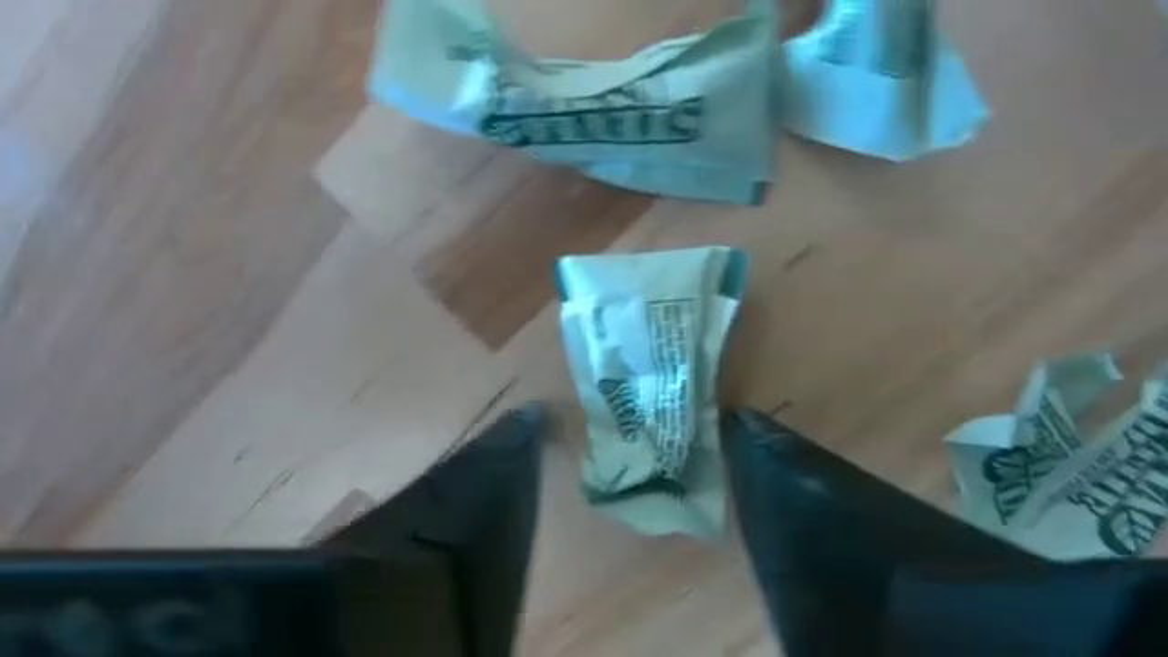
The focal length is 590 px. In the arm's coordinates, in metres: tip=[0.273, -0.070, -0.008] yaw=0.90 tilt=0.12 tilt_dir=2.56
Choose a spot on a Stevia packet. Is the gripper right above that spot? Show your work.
Stevia packet: pixel (648, 391)
Going straight down, the gripper lands at: (642, 437)
Error right in the picture ≈ 0.000 m
Error up in the picture ≈ 0.013 m
Picture right, in the arm's axes = (cos(yaw), sin(yaw)) = (cos(0.90), sin(0.90)) = (0.622, 0.783)
Picture up, in the arm's axes = (-sin(yaw), cos(yaw)) = (-0.783, 0.622)
Move = error right × picture right + error up × picture up = 0.000 × (0.622, 0.783) + 0.013 × (-0.783, 0.622) = (-0.010, 0.008) m
Goal = tip + move = (0.273, -0.070) + (-0.010, 0.008) = (0.263, -0.062) m
Length of the move = √((-0.010)² + 0.008²) = 0.013 m
Lined up (within 0.02 m)? 0.013 < 0.02, so yes
